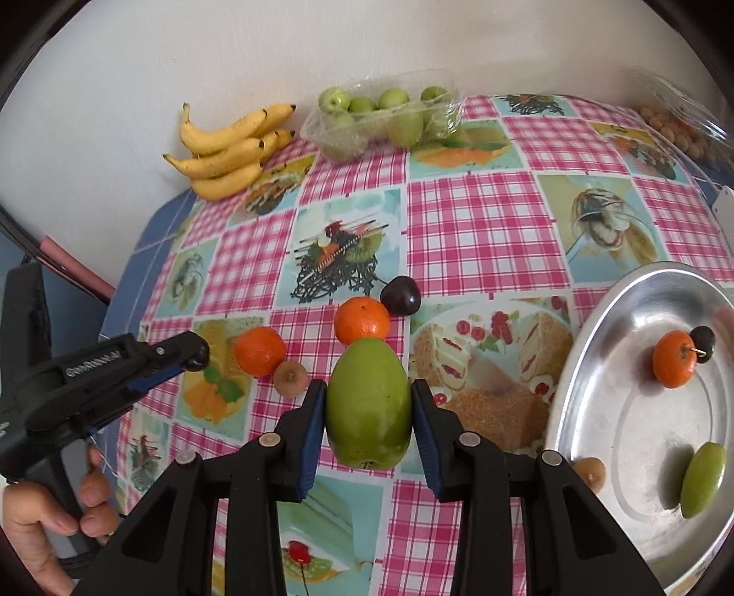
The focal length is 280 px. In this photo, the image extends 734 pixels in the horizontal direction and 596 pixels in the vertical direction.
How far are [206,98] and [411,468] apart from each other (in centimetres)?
56.4

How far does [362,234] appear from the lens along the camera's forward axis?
239mm

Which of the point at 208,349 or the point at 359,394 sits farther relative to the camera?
the point at 208,349

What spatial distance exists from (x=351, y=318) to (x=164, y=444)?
0.863 feet

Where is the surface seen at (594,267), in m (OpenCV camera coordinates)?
(0.167, -0.035, 0.153)

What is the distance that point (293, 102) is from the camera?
0.330 meters

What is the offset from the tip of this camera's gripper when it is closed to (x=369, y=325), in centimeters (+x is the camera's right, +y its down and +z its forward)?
(0.1, -3.0, 4.2)

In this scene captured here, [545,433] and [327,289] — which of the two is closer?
[545,433]

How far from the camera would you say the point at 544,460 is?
0.205 feet

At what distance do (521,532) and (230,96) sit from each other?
1.987 ft

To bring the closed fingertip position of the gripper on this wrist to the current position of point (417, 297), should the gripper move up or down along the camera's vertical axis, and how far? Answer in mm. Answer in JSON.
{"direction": "up", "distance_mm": 48}

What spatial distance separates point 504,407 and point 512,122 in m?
0.310

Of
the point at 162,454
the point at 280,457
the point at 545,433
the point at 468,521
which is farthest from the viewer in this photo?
the point at 162,454

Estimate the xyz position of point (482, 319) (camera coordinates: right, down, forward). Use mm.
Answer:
(76, 3, 172)

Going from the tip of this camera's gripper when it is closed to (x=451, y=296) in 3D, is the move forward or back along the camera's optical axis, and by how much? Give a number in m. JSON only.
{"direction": "forward", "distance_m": 0.057}

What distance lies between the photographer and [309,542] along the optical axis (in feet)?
0.478

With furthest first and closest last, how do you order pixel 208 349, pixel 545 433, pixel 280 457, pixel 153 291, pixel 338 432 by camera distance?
pixel 153 291
pixel 208 349
pixel 545 433
pixel 338 432
pixel 280 457

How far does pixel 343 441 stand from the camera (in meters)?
0.096

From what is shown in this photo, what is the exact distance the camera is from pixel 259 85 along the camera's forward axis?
0.982 ft

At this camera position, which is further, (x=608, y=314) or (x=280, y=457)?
(x=608, y=314)

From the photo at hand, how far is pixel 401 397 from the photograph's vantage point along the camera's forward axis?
10.2 cm

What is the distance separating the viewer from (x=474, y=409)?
153mm

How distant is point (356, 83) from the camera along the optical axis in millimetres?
280

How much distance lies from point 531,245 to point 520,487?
6.82 inches

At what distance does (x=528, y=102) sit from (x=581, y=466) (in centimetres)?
40.1

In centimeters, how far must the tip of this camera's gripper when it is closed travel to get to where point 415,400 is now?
3.3

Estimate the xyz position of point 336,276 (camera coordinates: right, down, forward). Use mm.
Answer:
(-24, -32, 230)
